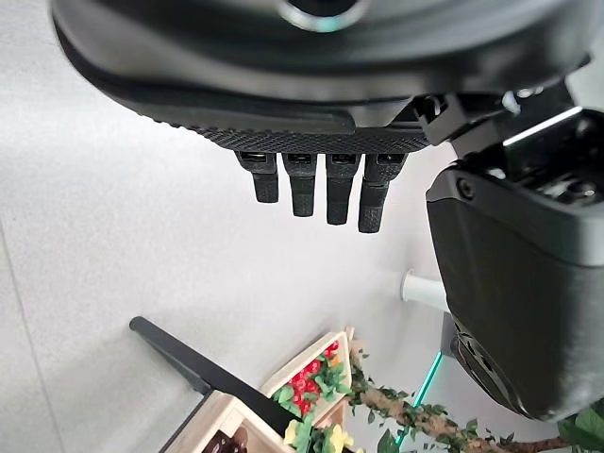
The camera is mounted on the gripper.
[INFO] the spot at pixel (228, 85) depth (from camera) (mm): 52
[INFO] the spot at pixel (146, 377) depth (from camera) (mm): 664
[INFO] the spot at pixel (588, 325) depth (from camera) (mm): 61
[INFO] the spot at pixel (95, 239) depth (from camera) (mm): 549
[INFO] the spot at pixel (414, 55) depth (from camera) (mm): 45
[INFO] the spot at pixel (396, 94) depth (from camera) (mm): 53
